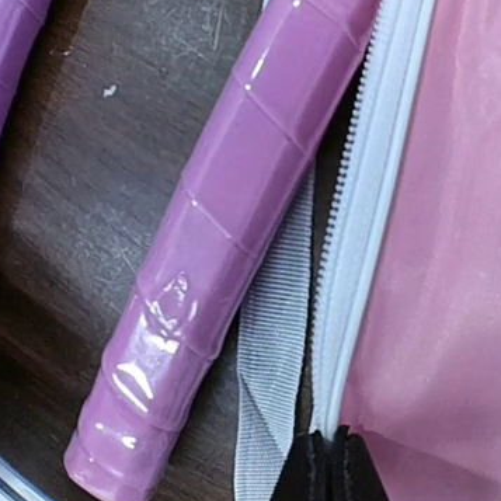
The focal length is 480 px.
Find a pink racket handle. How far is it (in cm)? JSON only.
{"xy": [303, 54], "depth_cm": 9.9}
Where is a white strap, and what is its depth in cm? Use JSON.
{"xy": [275, 310], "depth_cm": 12.1}
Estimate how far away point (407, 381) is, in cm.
10.6
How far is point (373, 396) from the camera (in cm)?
10.6
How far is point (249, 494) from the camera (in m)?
0.122
